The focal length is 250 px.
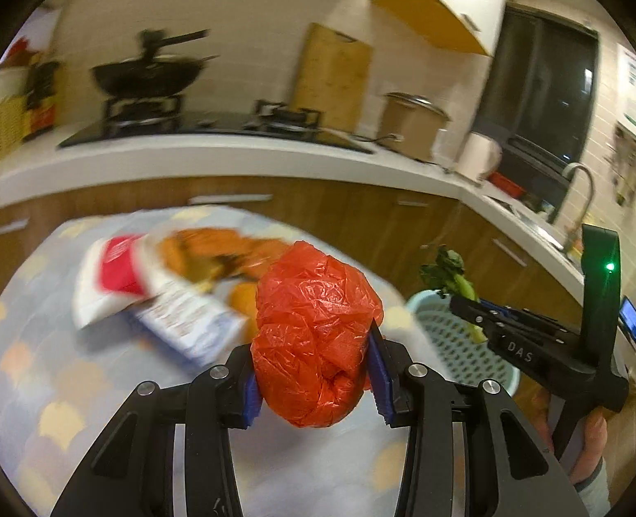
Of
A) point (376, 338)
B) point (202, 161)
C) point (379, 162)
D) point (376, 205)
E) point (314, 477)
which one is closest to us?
point (376, 338)

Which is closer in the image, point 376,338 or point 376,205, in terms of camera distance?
point 376,338

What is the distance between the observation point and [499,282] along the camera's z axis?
680 mm

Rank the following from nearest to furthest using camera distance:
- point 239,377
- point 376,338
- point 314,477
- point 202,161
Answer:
point 239,377
point 376,338
point 314,477
point 202,161

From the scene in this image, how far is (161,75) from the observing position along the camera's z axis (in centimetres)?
34.5

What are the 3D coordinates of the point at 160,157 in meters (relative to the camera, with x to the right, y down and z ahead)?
(-0.236, -0.151, 0.302)

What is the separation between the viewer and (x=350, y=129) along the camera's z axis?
1.002 m

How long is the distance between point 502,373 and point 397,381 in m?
0.482

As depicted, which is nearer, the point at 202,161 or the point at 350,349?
the point at 350,349

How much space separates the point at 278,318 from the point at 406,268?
90.1 centimetres

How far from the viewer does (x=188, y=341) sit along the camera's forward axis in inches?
6.50

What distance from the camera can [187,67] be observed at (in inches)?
14.86

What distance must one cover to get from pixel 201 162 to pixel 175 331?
28.1cm

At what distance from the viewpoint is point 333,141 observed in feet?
1.849

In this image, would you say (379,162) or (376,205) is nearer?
(379,162)

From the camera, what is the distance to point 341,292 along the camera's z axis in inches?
4.11

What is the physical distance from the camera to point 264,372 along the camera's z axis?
85 mm

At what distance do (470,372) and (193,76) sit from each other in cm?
95.1

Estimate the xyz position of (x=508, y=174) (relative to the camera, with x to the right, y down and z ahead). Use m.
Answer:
(1.051, -0.465, 1.044)

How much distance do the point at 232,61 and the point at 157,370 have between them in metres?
0.958

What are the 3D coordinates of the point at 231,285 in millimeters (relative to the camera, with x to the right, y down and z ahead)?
(-98, 31, 275)

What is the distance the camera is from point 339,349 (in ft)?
0.306

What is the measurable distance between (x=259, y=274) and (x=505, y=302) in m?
0.798
